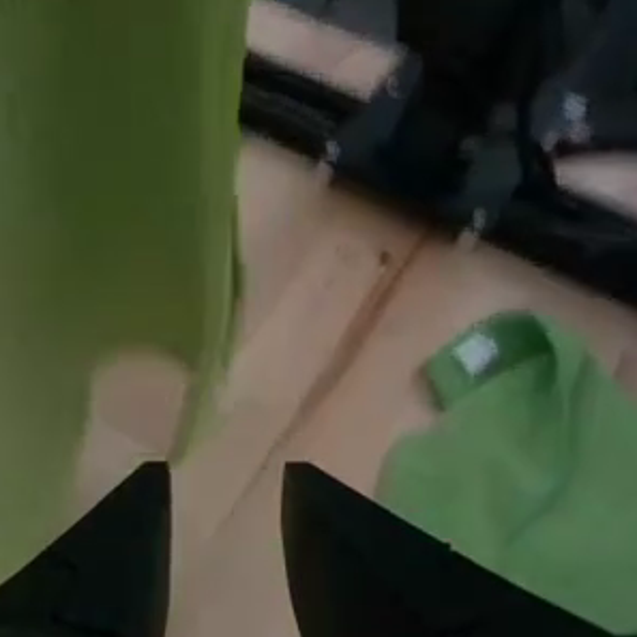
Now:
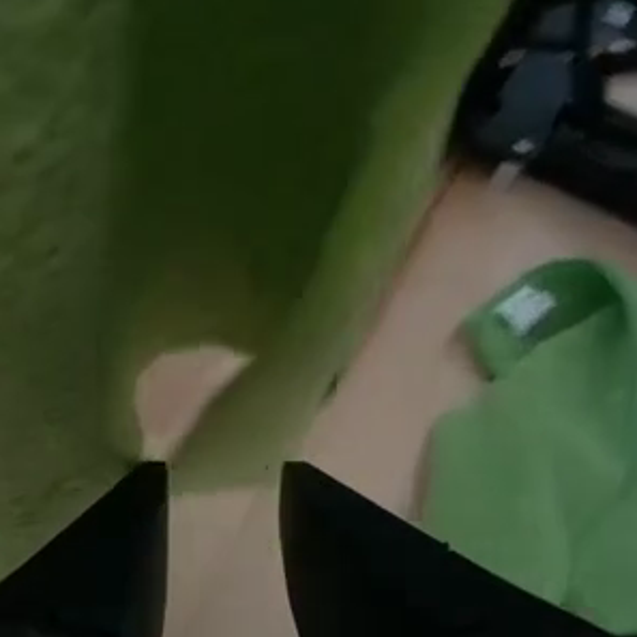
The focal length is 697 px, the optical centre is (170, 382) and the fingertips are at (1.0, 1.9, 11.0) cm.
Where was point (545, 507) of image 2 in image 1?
[479, 515]
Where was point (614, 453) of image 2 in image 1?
[545, 475]
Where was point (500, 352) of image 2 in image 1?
[453, 388]
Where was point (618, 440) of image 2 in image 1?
[549, 464]
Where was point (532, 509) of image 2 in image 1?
[468, 516]
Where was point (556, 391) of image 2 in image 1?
[498, 421]
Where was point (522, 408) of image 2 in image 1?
[468, 435]
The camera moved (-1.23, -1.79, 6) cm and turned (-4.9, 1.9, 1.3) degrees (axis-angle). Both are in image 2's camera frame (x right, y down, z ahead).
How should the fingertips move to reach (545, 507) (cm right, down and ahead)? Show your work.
Match in image 1: (479, 515)
Lens distortion: small
Without the rotation = (479, 515) rotated by (4.9, -1.9, -1.3) degrees = (450, 446)
Shift in x = 450 − 545 = -95 px
Pixels from centre = 450 − 170 = 280 px
Depth = (focal length × move right − pixels from centre × move ahead) ÷ shift = (697 × (-1.23) − 280 × 6) ÷ (-95) = (-857.31 − 1680) ÷ (-95) = -2537.31 ÷ (-95) = 26.7 cm
Right of the camera = (x − centre x) × depth ÷ focal length = (545 − 170) × 26.7 ÷ 697 = 14.4 cm
Down from the camera = (y − centre y) × depth ÷ focal length = (507 − 382) × 26.7 ÷ 697 = 4.8 cm
From the fingertips = (right, down, depth) − fingertips = (14.4, 4.8, 26.7) − (1.0, 1.9, 11.0) = (13.4, 2.9, 15.7) cm
Between the fingers? no
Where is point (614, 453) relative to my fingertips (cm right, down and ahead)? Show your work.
Match in image 1: (545, 475)
Lens distortion: small
Without the rotation = (545, 475) rotated by (4.9, -1.9, -1.3) degrees = (514, 406)
Shift in x = 514 − 614 = -100 px
Pixels from centre = 514 − 170 = 344 px
Depth = (focal length × move right − pixels from centre × move ahead) ÷ shift = (697 × (-1.23) − 344 × 6) ÷ (-100) = (-857.31 − 2064) ÷ (-100) = -2921.31 ÷ (-100) = 29.2 cm
Right of the camera ≈ 18.8 cm
Down from the camera ≈ 3.0 cm
From the fingertips = (right, down, depth) − fingertips = (18.8, 3.0, 29.2) − (1.0, 1.9, 11.0) = (17.8, 1.1, 18.2) cm
Between the fingers? no
